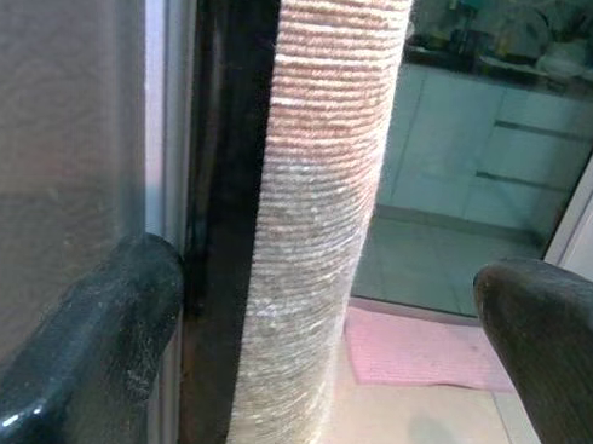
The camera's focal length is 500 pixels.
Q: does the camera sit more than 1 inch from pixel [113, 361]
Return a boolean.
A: true
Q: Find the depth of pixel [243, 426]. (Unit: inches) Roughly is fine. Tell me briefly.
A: In this image, the depth of pixel [243, 426] is roughly 4 inches.
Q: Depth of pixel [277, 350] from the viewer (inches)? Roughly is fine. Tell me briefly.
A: The z-distance from the camera to pixel [277, 350] is 4 inches.
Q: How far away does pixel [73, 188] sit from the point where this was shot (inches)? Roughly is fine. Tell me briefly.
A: From where the picture was taken, pixel [73, 188] is about 4 inches away.
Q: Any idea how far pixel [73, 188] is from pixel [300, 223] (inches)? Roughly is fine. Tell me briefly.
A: The segment joining pixel [73, 188] and pixel [300, 223] has a length of 2 inches.
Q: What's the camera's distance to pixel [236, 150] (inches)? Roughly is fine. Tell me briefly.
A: The range from the camera to pixel [236, 150] is 3 inches.
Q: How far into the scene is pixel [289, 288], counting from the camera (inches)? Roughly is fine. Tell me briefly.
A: In camera coordinates, pixel [289, 288] has a depth of 4 inches.
